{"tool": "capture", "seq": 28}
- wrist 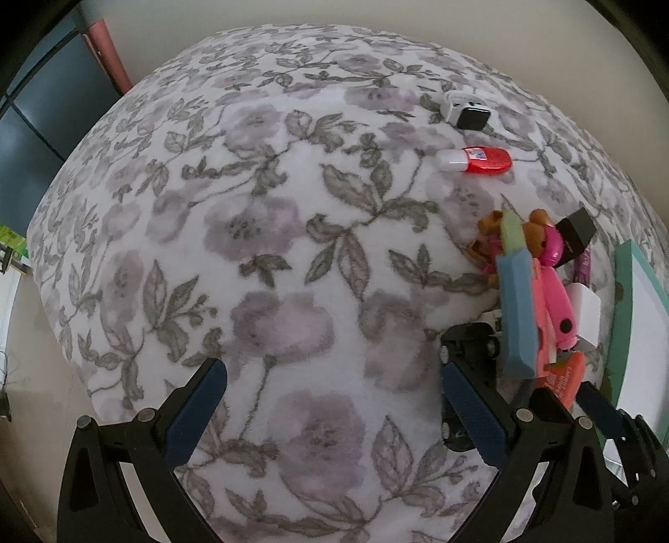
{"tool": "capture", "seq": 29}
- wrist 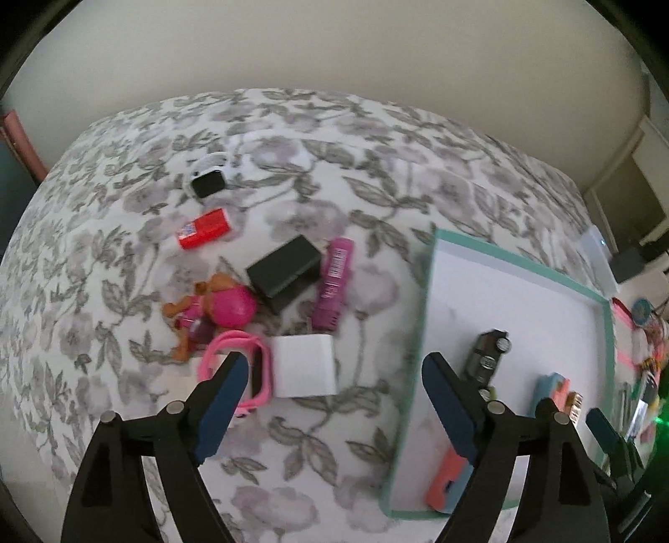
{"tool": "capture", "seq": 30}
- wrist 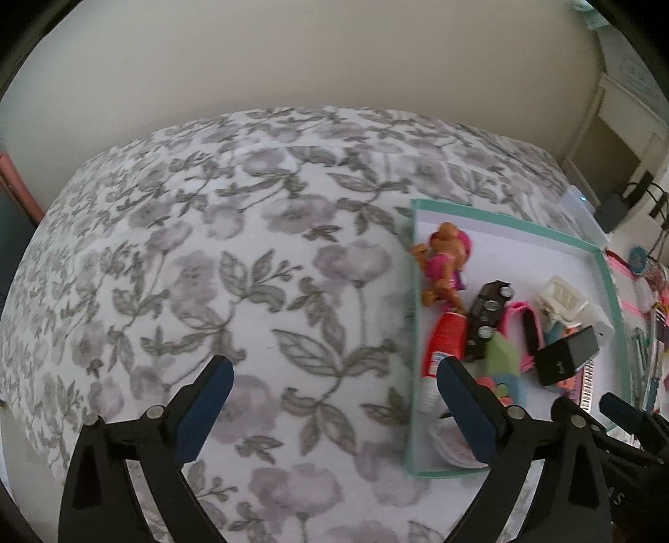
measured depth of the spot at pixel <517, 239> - 23.8 cm
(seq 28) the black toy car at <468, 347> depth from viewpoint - 12.2 cm
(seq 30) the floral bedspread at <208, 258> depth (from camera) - 23.7 cm
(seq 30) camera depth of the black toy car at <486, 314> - 16.9 cm
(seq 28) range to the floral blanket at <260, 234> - 17.3 cm
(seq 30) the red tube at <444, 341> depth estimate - 17.2 cm
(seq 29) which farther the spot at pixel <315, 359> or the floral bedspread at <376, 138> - the floral bedspread at <376, 138>
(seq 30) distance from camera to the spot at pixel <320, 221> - 25.4 cm
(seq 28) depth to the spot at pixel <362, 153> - 19.2 cm
